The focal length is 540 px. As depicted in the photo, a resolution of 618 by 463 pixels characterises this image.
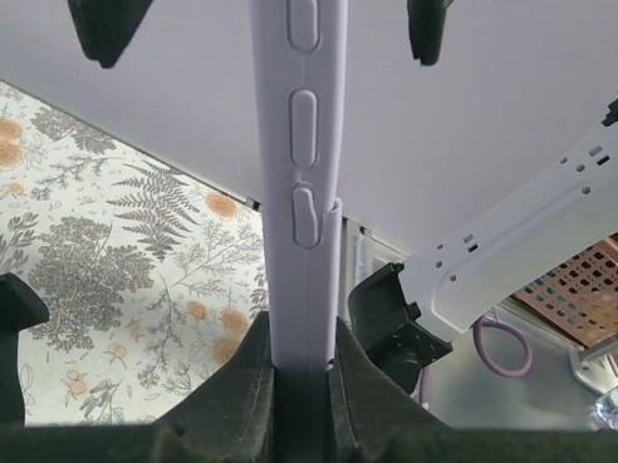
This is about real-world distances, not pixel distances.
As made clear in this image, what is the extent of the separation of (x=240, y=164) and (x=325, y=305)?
2.154 ft

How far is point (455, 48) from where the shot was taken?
2.090 ft

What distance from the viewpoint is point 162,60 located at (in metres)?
0.666

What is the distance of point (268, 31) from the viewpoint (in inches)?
2.84

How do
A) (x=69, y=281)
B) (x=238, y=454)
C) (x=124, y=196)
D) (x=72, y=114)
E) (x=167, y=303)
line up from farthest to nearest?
(x=72, y=114) → (x=124, y=196) → (x=167, y=303) → (x=69, y=281) → (x=238, y=454)

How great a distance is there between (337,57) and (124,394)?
0.404 metres

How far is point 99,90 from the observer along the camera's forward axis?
26.52 inches

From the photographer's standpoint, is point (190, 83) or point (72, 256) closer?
point (72, 256)

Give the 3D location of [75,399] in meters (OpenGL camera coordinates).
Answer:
(-0.173, -0.125, -0.394)

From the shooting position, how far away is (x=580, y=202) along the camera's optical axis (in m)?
0.364

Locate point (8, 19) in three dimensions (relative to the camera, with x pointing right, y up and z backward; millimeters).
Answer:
(-353, 248, -642)

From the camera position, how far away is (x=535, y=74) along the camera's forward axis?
647 mm

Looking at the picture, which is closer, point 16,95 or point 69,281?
point 69,281

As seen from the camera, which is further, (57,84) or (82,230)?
(57,84)

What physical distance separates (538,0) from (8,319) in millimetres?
617

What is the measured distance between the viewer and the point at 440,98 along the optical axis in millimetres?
673

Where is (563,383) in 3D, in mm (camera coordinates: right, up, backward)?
(370, -221, -769)

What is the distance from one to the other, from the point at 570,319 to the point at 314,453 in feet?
2.770

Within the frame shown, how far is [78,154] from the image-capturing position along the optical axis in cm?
58.9

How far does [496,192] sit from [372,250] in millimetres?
188

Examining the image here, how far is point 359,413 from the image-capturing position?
0.080 m

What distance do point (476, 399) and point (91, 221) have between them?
0.480 meters

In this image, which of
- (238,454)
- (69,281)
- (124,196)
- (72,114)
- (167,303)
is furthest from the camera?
(72,114)
